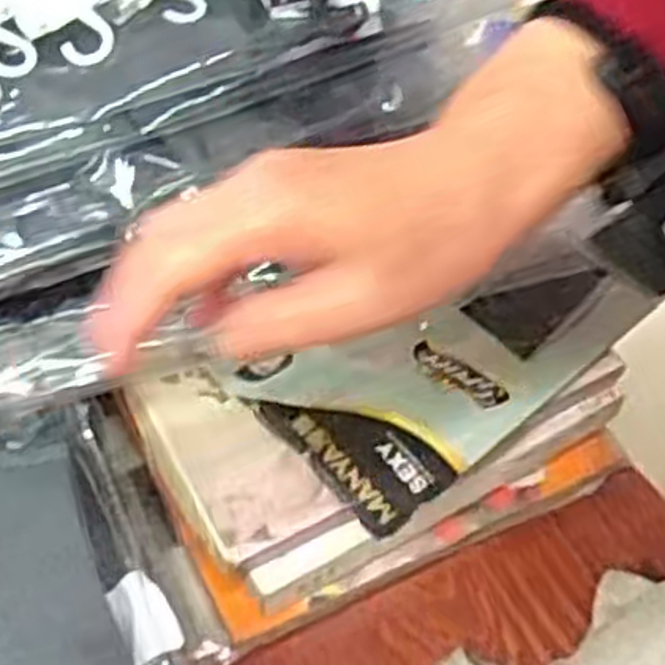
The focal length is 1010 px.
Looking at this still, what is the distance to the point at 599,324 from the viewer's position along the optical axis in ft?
1.85

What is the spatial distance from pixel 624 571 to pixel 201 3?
0.37 m

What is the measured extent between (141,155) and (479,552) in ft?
0.99

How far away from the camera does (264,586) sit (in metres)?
0.51

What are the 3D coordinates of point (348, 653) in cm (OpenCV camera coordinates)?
(0.5, 16.4, 56.7)

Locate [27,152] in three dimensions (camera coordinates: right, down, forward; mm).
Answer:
(-127, -75, 405)

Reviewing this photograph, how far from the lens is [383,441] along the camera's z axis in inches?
20.08

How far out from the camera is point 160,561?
0.55 metres

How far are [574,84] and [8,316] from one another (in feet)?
0.86

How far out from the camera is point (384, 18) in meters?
0.46

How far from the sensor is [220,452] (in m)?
0.52

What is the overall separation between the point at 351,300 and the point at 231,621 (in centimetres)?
26.2

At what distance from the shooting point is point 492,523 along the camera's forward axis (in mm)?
587

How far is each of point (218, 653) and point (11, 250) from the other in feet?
0.75

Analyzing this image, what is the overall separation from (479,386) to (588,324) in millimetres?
73

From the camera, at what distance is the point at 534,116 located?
33.1 centimetres

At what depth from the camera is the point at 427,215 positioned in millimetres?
320

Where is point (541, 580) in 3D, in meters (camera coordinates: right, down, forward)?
(0.108, 0.129, 0.594)
